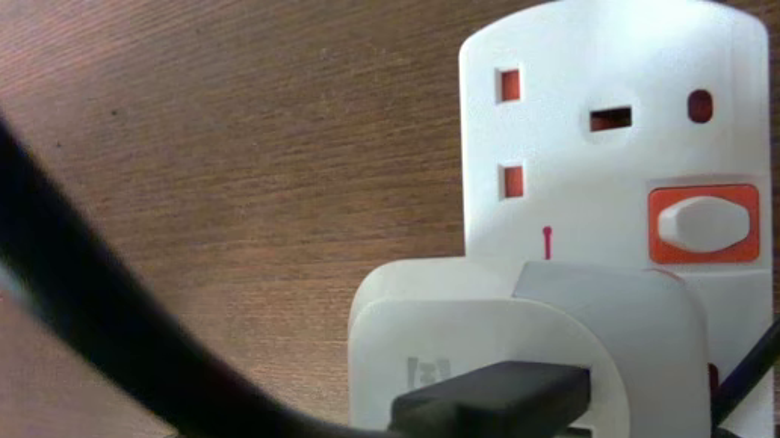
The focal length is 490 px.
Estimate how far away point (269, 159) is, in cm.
17.9
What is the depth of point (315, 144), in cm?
17.1
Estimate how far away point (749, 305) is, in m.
0.096
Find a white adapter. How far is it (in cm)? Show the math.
Location: (617, 157)
Endpoints: (386, 267), (771, 267)
Size in the image = 771 − 386 = 385 px
True size ≈ 7.6 cm
Depth = focal length × true size ÷ size in the image = 490 × 7.6 ÷ 385 = 9.7 cm
